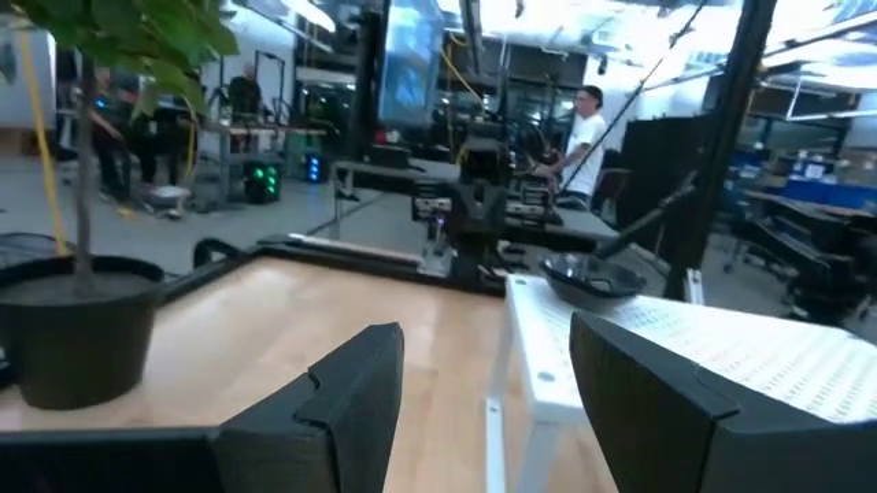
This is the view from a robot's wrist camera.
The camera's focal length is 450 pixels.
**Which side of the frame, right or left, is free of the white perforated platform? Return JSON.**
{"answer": "left"}

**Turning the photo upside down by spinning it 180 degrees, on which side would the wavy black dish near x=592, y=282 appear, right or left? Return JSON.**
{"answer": "left"}

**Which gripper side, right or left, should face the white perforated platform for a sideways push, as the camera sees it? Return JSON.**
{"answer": "right"}

